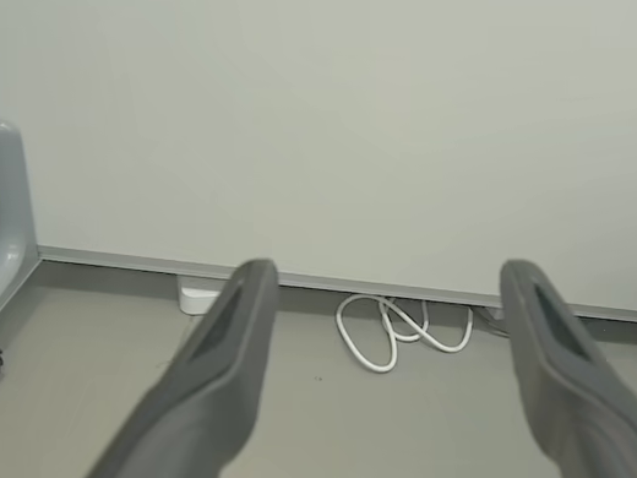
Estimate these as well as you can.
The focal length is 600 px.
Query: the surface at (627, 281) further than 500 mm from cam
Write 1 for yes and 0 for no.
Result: 1
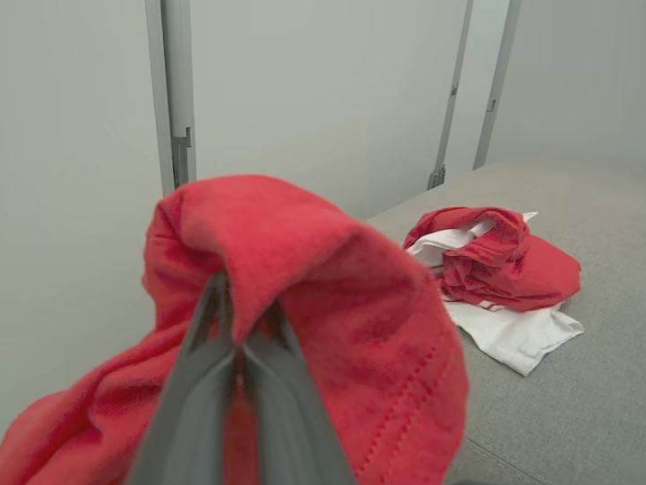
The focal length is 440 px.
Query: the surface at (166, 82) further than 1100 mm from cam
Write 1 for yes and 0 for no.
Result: 0
